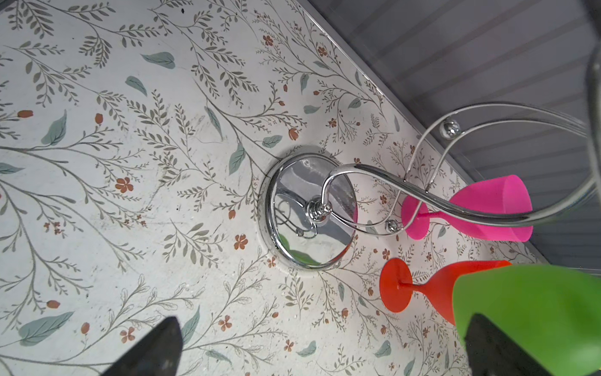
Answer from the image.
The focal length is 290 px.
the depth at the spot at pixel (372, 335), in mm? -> 422
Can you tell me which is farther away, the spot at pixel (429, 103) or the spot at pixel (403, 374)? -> spot at pixel (429, 103)
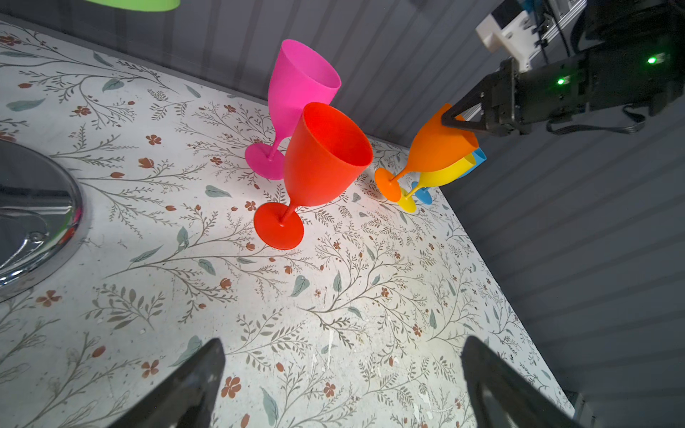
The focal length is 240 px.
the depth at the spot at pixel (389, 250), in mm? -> 457
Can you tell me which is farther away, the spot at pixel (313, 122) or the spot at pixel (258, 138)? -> spot at pixel (258, 138)
